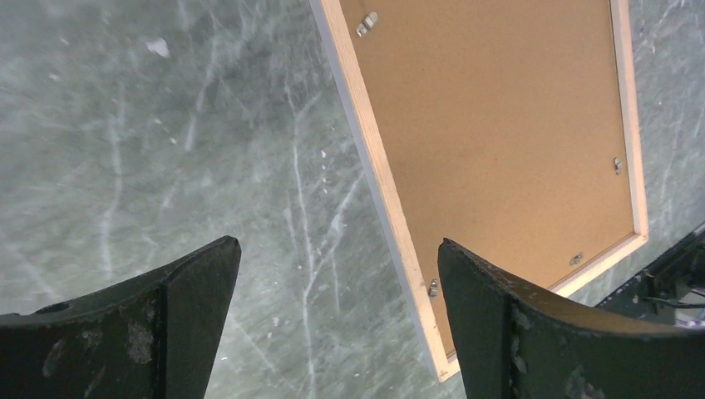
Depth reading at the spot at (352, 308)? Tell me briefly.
Approximately 32.6 centimeters.
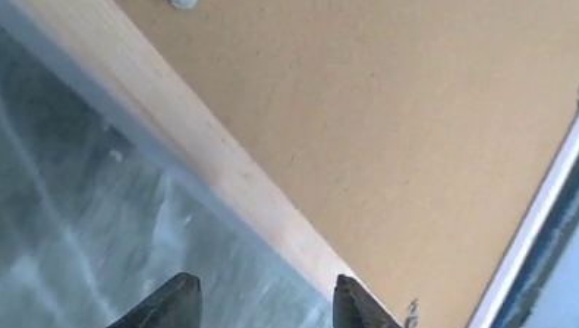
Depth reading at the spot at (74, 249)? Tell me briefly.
Approximately 16.1 centimeters.
